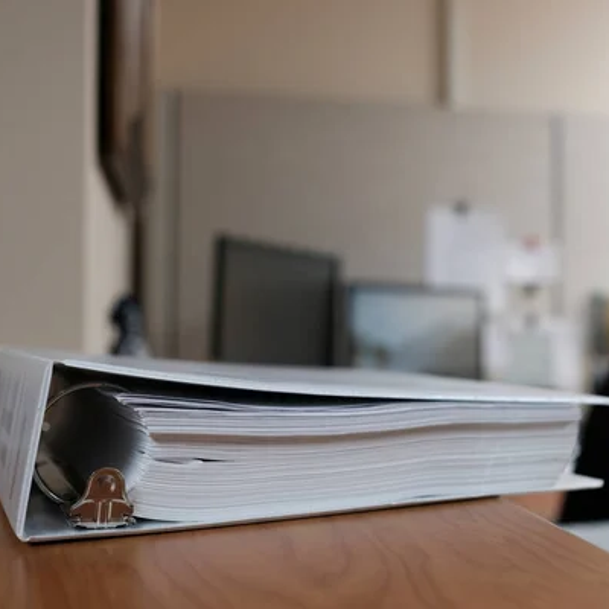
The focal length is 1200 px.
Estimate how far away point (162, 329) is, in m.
3.561
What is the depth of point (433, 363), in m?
3.836
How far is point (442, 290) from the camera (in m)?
3.846
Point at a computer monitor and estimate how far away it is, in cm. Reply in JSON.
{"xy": [414, 329], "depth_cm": 379.4}
